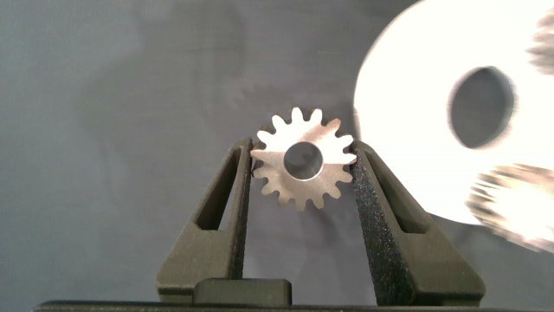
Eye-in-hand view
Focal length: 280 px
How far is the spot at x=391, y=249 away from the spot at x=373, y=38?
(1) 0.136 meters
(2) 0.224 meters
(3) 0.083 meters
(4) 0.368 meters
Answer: 1
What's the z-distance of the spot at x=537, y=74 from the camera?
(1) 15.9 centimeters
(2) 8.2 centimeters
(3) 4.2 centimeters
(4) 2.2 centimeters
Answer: 1
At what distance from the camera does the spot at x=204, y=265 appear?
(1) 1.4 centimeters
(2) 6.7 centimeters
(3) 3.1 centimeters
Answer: 2
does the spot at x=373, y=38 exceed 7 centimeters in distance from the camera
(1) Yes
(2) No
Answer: 1
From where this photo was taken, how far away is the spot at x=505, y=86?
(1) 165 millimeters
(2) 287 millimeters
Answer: 1
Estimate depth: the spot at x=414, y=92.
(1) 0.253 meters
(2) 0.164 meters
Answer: 2
